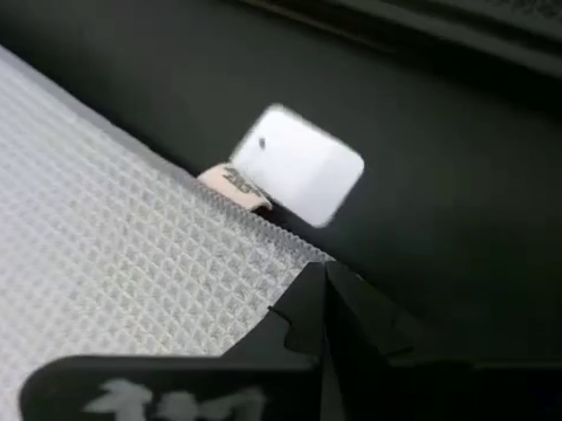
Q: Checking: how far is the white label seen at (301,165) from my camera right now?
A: 16.7 centimetres.
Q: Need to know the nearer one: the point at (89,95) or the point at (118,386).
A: The point at (118,386).
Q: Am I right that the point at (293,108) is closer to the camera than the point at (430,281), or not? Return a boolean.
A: False
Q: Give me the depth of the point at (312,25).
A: 17.5 centimetres.
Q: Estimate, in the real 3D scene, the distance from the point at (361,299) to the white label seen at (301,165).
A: 9.7 centimetres.
